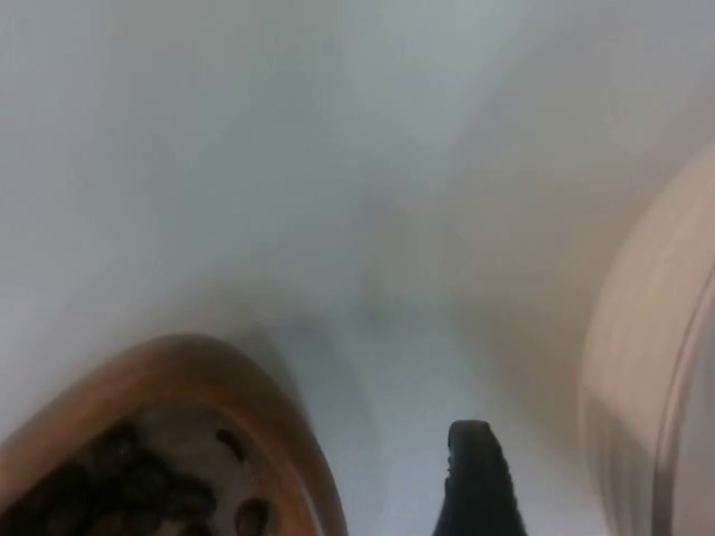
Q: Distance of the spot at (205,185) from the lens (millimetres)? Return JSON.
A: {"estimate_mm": 147}
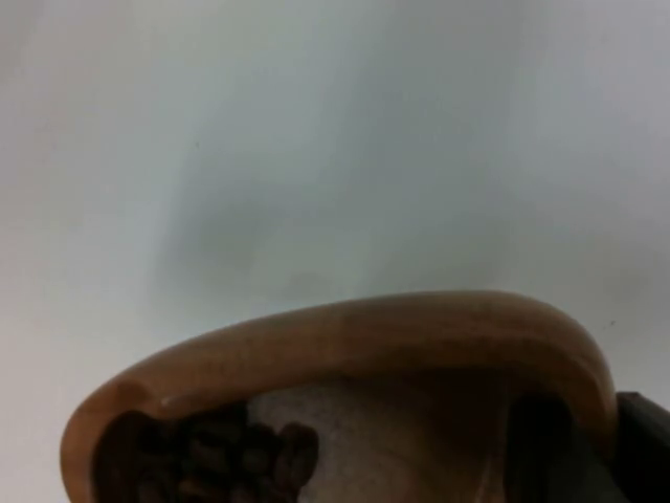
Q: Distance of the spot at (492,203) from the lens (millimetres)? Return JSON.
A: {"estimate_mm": 194}
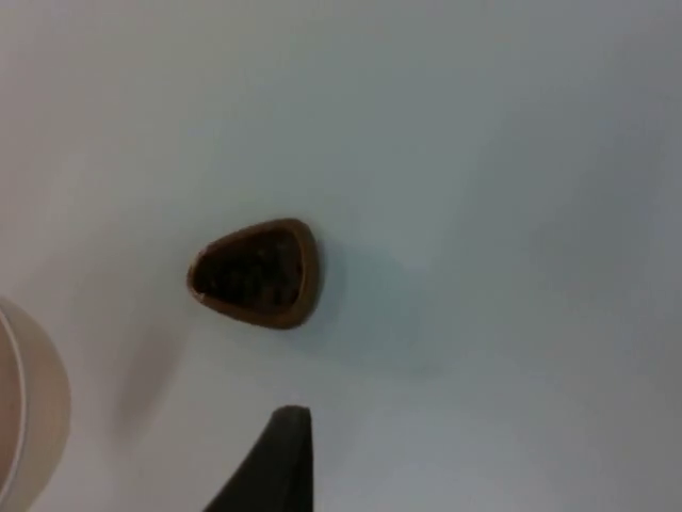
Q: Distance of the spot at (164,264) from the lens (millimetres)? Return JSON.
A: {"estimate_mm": 474}
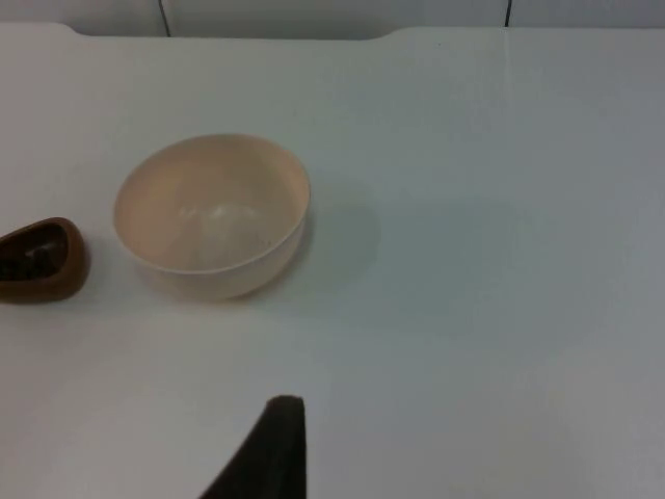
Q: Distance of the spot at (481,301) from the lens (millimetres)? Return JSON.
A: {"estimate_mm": 471}
